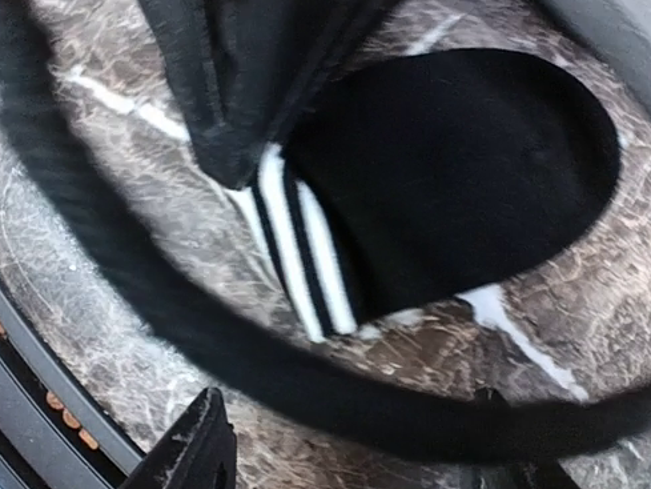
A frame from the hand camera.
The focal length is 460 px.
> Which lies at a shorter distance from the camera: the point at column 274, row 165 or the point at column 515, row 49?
the point at column 274, row 165
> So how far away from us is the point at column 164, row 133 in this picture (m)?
approx. 0.136 m
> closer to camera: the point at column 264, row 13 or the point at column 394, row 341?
the point at column 264, row 13
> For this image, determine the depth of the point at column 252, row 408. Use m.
approx. 0.131 m
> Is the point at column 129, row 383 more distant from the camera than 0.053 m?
yes
